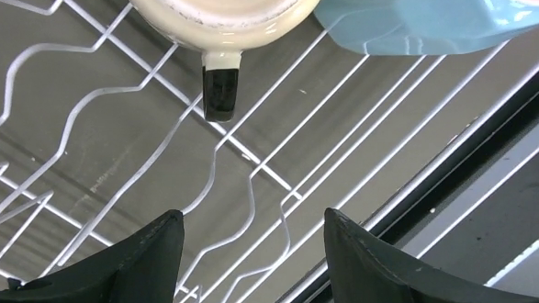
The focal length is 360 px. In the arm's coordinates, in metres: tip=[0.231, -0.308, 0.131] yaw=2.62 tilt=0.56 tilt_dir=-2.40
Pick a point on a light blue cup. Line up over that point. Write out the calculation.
Light blue cup: at (390, 2)
Spot straight below the gripper: (224, 147)
Error right in the picture ~ 0.058 m
Error up in the picture ~ 0.084 m
Picture right, in the arm's axes = (cos(yaw), sin(yaw)) = (cos(2.62), sin(2.62)) = (-0.867, 0.498)
Picture up, in the arm's axes = (-sin(yaw), cos(yaw)) = (-0.498, -0.867)
Move = error right * picture right + error up * picture up = 0.058 * (-0.867, 0.498) + 0.084 * (-0.498, -0.867) = (-0.092, -0.044) m
Target = tip + move = (0.231, -0.308) + (-0.092, -0.044) = (0.139, -0.352) m
Distance to move = sqrt((-0.092)**2 + (-0.044)**2) = 0.102 m
Lined up already (within 0.02 m)? 0.102 >= 0.02, so no
